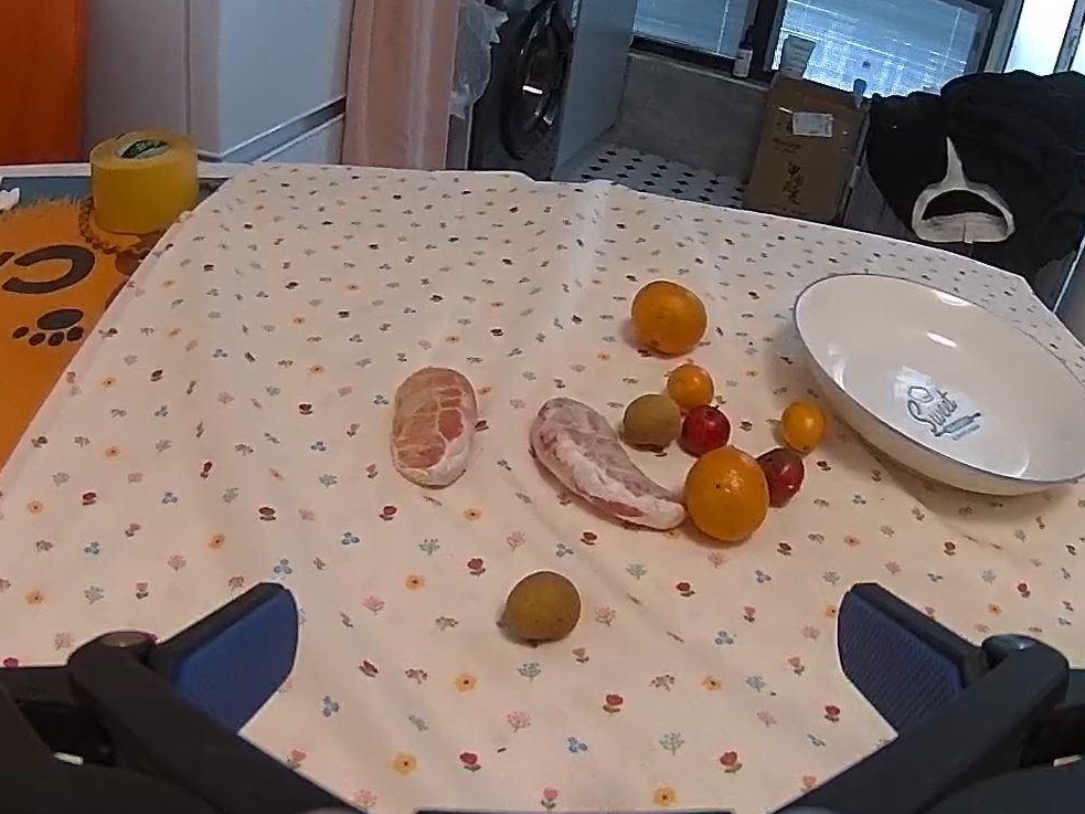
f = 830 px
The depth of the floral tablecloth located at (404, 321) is 46.0 cm.
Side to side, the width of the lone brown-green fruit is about 2.8 cm.
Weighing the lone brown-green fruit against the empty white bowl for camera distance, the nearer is the lone brown-green fruit.
